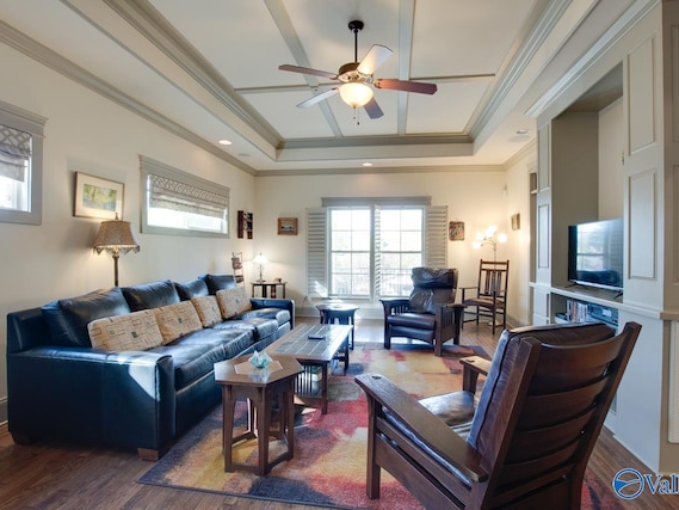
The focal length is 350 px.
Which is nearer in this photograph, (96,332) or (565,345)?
(565,345)

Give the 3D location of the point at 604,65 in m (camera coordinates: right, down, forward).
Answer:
(1.87, -1.34, 2.41)

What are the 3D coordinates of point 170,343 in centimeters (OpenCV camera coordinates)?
(-146, 76, 303)

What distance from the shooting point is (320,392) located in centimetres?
282

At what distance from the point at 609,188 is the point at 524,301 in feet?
8.60

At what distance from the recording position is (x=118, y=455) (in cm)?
215

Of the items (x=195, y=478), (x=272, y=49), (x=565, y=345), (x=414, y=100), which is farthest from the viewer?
(x=414, y=100)

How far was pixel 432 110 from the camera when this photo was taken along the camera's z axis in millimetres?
4435

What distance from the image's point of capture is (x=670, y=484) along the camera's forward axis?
1845 mm

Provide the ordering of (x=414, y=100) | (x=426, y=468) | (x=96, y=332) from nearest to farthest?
(x=426, y=468) < (x=96, y=332) < (x=414, y=100)

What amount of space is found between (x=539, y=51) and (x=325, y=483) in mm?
3545

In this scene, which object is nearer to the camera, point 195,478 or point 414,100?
point 195,478

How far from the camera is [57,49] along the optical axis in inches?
106

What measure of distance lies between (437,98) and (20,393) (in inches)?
180

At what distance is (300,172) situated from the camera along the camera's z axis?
6475 millimetres

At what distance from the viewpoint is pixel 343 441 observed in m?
2.27

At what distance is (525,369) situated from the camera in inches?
37.5

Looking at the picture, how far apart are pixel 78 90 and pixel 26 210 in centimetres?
114

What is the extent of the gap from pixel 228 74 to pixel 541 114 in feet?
10.5

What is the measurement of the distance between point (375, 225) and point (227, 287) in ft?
9.52

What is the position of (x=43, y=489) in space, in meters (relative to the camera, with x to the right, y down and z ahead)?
(-1.55, 1.22, 1.85)

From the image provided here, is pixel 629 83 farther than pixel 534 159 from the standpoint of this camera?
No

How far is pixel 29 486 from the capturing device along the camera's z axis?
6.13ft
